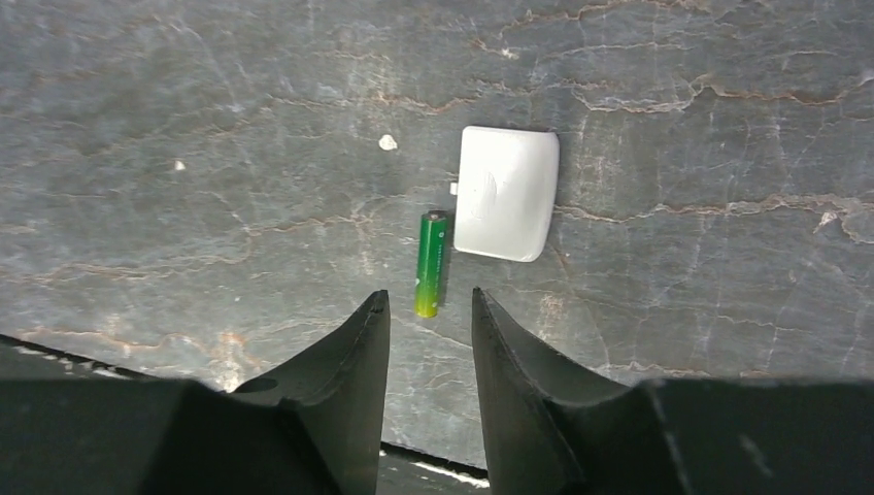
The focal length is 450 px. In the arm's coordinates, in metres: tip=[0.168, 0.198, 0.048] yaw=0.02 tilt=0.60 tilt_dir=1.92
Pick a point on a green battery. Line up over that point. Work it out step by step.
Green battery: at (432, 234)
Going straight down, the gripper lands at: (452, 260)
Gap right in the picture ≈ -0.008 m
Gap up in the picture ≈ 0.012 m
Picture right, in the arm's axes = (cos(yaw), sin(yaw)) = (cos(0.02), sin(0.02)) = (1.000, 0.020)
Picture up, in the arm's axes = (-sin(yaw), cos(yaw)) = (-0.020, 1.000)
Move = gap right · picture right + gap up · picture up = -0.008 · (1.000, 0.020) + 0.012 · (-0.020, 1.000) = (-0.008, 0.012) m
New position = tip + move = (0.168, 0.198) + (-0.008, 0.012) = (0.160, 0.210) m
Length of the move = √((-0.008)² + 0.012²) = 0.014 m
Lined up to begin with (within 0.02 m)? 0.014 < 0.02, so yes
